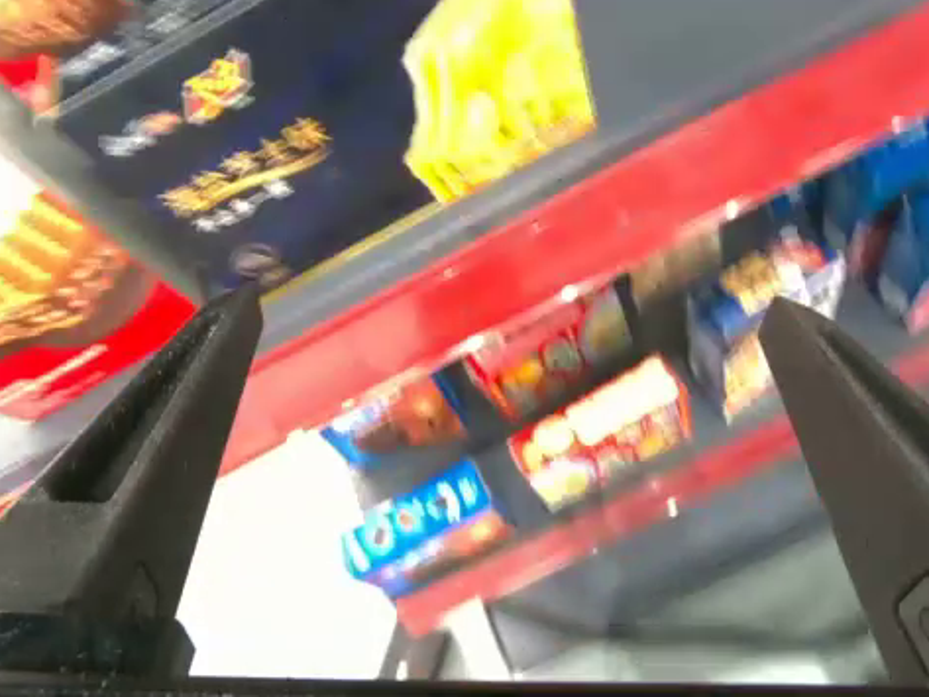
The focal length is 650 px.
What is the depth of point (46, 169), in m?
0.160
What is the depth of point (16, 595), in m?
0.067
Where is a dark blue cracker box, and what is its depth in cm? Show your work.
Location: (238, 116)
Opposite edges: (73, 139), (407, 139)
Apparent span = 407 - 73 = 334 px
Actual span ≈ 8.3 cm
Depth = focal length × actual span / apparent span = 650 × 8.3 / 334 = 16.2 cm
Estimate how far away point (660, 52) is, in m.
0.214
